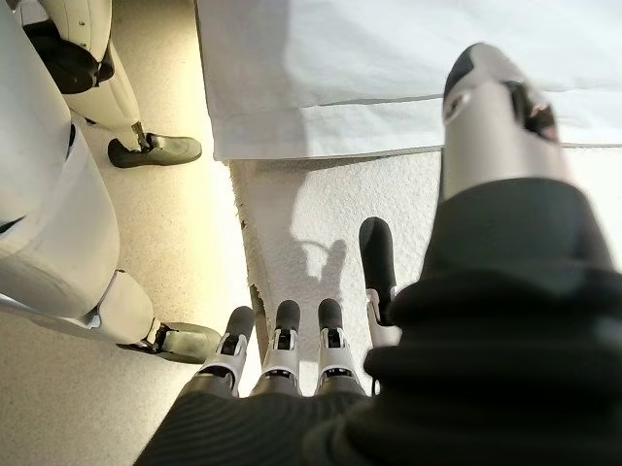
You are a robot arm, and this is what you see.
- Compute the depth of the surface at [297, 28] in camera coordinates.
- About 28.7 centimeters from the camera.
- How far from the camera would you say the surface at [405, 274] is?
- I'd say 26.0 centimeters.
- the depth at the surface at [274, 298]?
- Estimated at 33.0 centimeters.
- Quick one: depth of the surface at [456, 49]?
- It's roughly 26.0 centimeters from the lens.
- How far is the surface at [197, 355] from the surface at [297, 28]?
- The distance is about 49.6 centimeters.
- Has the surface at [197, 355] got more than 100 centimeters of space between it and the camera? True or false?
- False
